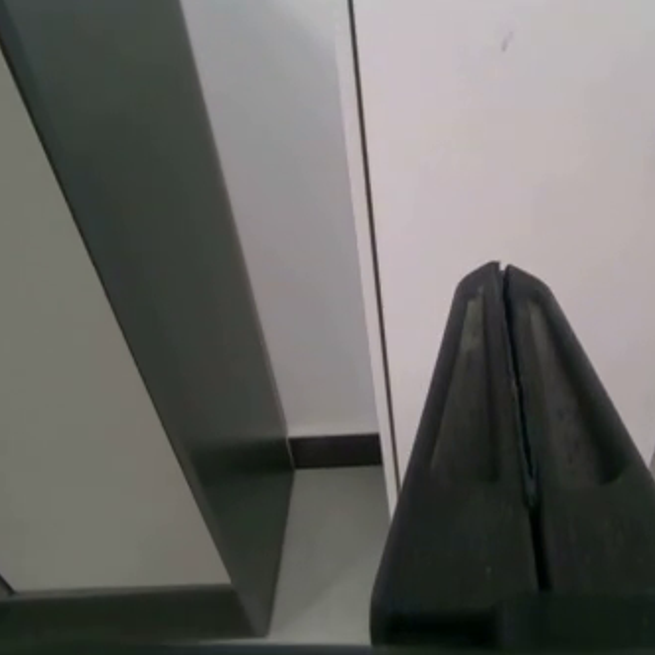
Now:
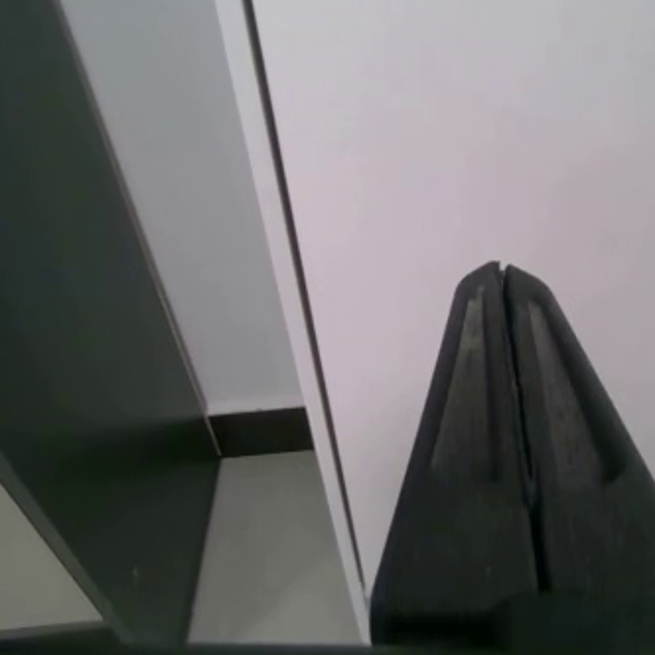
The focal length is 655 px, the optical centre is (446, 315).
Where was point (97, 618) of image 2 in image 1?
[228, 582]
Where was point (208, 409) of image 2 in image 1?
[288, 432]
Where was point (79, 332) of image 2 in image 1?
[227, 389]
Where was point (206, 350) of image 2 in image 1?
[292, 389]
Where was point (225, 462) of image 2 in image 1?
[298, 473]
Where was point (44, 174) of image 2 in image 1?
[214, 288]
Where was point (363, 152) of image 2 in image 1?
[434, 328]
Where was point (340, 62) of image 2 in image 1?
[426, 289]
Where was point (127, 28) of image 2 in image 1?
[264, 181]
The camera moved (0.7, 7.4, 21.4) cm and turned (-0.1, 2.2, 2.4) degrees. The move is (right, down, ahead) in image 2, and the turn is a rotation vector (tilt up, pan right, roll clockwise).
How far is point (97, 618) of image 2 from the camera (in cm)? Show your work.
In image 1: (228, 582)
Lens distortion: small
Without the rotation = (228, 582) rotated by (0.1, -2.2, -2.4) degrees = (211, 594)
Shift in x = 211 - 97 = 114 px
Pixels from centre = 211 - 446 = -235 px
Depth = (focal length × move right - pixels from centre × move ahead) / shift = (655 × 0.7 - (-235) × 21.4) / 114 = (458.5 - (-5029)) / 114 = 5487.5 / 114 = 48.1 cm
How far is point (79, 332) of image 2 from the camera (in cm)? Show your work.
In image 1: (227, 389)
Lens distortion: small
Without the rotation = (227, 389) rotated by (0.1, -2.2, -2.4) degrees = (202, 399)
Shift in x = 202 - 79 = 123 px
Pixels from centre = 202 - 446 = -244 px
Depth = (focal length × move right - pixels from centre × move ahead) / shift = (655 × 0.7 - (-244) × 21.4) / 123 = (458.5 - (-5221.6)) / 123 = 5680.1 / 123 = 46.2 cm
